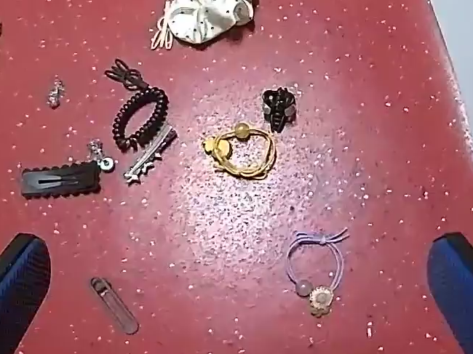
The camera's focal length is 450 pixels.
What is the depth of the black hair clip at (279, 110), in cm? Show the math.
Real size ~ 3.9 cm
Edge pixels: (279, 87), (279, 131)
Size in the image = 131 - 87 = 44 px
Depth = focal length * real size / size in the image = 450 * 3.9 / 44 = 39.9 cm
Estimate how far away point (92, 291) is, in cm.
34.6
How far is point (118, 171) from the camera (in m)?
0.391
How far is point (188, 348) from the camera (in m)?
0.322
